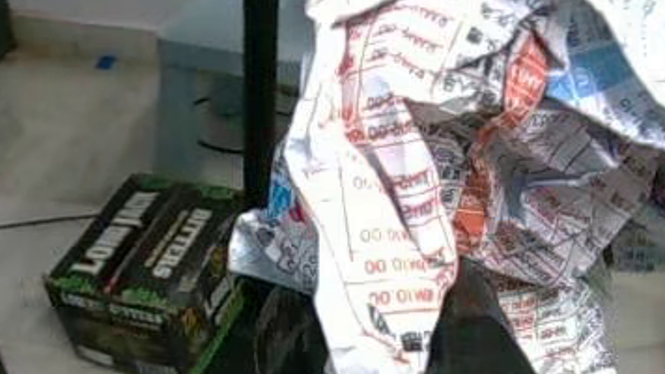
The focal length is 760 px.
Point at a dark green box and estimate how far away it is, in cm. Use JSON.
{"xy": [146, 292], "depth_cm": 90.1}
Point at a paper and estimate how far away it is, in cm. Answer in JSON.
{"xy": [520, 83], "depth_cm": 8.7}
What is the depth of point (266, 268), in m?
0.087
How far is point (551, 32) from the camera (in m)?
0.087
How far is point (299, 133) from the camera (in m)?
0.076
